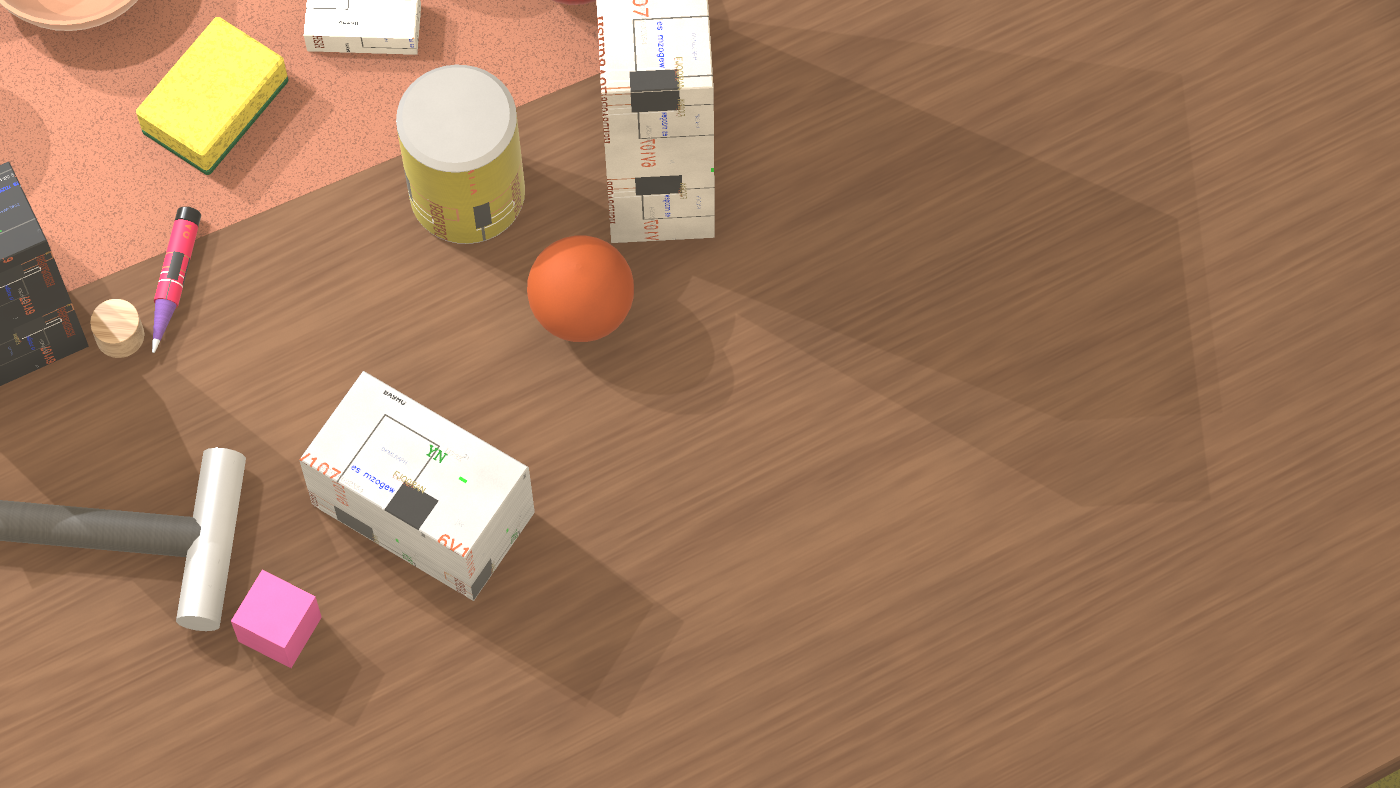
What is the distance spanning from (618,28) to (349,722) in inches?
17.60

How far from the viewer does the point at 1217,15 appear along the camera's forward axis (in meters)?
2.399

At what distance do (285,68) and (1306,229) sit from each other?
66.3 cm

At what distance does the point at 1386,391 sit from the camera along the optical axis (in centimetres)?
229.3

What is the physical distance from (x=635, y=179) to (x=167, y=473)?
0.343 meters

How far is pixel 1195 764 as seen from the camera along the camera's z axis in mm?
2198

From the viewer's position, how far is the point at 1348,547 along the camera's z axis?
225.2 cm

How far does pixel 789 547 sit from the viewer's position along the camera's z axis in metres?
2.255

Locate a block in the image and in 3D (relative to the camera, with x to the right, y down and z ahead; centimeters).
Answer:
[276,618], at (-25.4, 13.5, 220.0)

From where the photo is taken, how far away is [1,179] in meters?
2.184

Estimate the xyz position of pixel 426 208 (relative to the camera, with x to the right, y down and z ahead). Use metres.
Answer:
(-0.172, -0.116, 2.303)

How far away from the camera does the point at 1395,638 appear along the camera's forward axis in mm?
2229

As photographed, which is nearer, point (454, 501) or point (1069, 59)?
point (454, 501)

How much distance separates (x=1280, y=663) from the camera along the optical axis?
2.223 meters

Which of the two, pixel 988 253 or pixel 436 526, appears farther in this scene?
pixel 988 253

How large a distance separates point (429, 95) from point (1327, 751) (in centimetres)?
67.5

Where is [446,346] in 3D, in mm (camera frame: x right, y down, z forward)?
(-159, -30, 2310)
